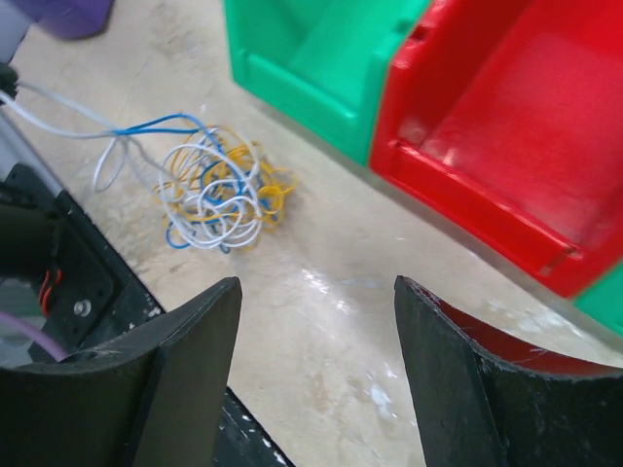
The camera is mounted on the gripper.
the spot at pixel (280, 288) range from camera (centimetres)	26
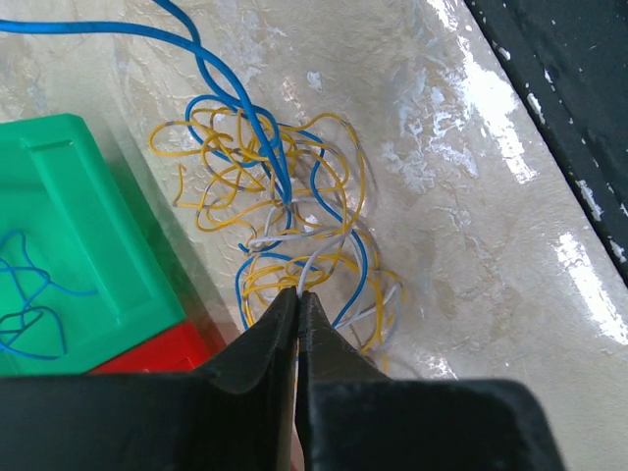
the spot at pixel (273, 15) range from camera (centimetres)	19
